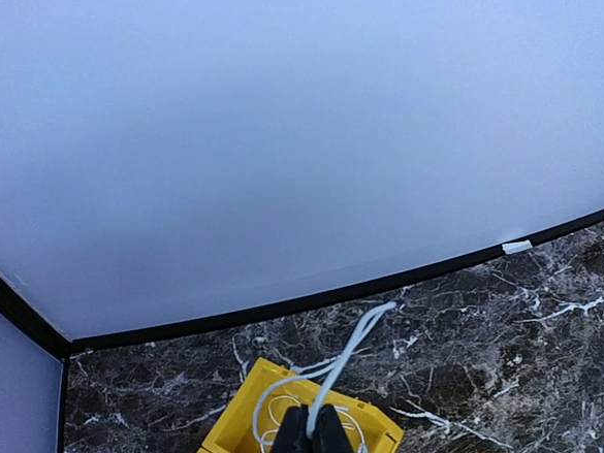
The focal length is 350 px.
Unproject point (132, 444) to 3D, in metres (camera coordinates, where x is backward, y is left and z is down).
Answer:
(-0.368, 0.223, 0.285)

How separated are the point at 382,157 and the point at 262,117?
14.4 cm

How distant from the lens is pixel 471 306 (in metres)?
0.47

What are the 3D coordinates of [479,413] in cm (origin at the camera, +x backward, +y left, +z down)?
(-36.4, -22.3, 23.4)

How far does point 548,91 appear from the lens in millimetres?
358

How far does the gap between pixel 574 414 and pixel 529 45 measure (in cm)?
47.1

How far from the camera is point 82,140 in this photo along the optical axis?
0.942 feet

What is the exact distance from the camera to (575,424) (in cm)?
32.0

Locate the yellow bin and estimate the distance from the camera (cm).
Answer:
(379,429), 33.5 cm

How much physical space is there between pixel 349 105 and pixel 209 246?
23.0 cm

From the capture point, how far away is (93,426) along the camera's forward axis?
38.2 cm

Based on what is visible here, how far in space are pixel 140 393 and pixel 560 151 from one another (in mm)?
715

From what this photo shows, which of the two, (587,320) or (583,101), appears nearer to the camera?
(583,101)

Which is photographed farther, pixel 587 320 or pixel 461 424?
pixel 587 320

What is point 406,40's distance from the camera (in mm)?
293

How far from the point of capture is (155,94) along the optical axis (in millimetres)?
280

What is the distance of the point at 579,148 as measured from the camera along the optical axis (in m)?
0.45

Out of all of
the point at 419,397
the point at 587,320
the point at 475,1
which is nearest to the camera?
the point at 475,1
